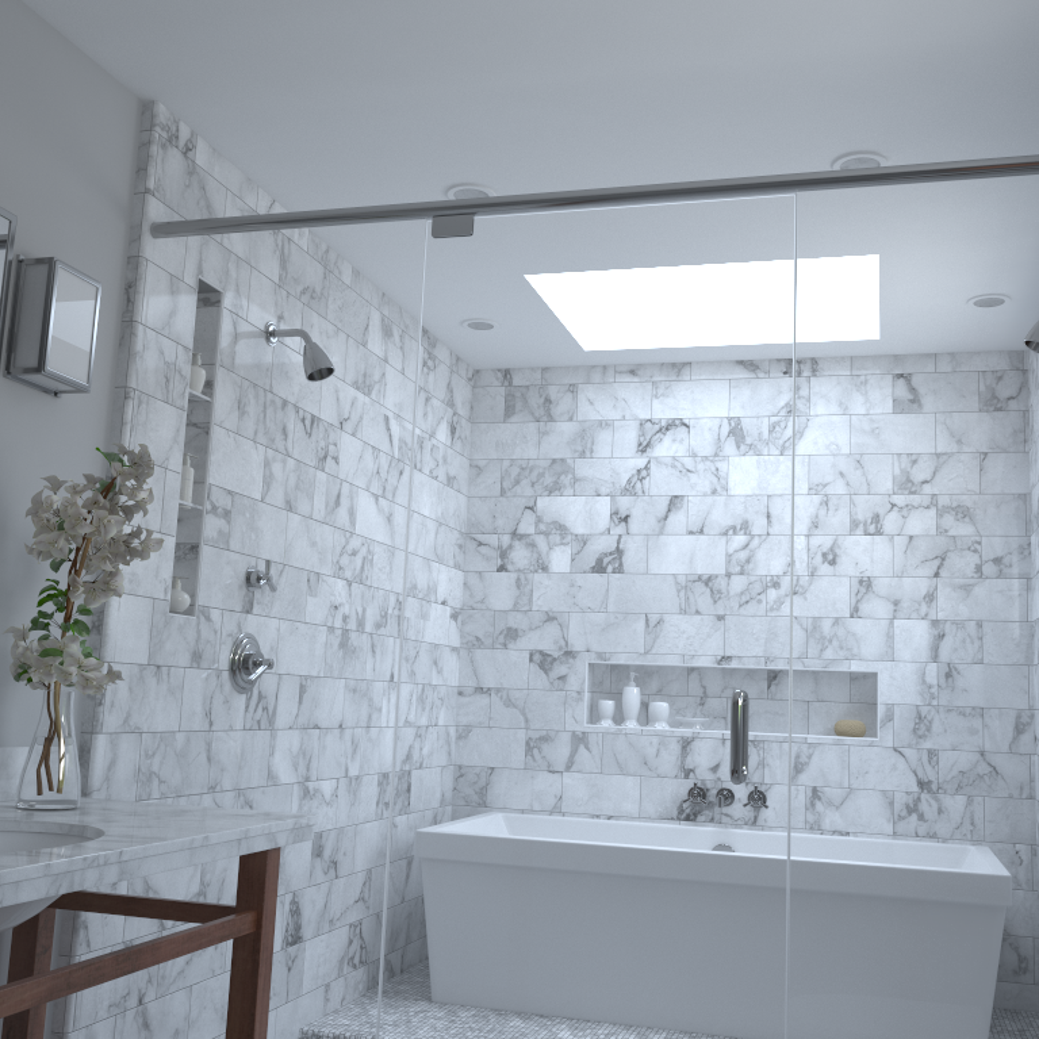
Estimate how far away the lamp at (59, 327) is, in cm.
258.0
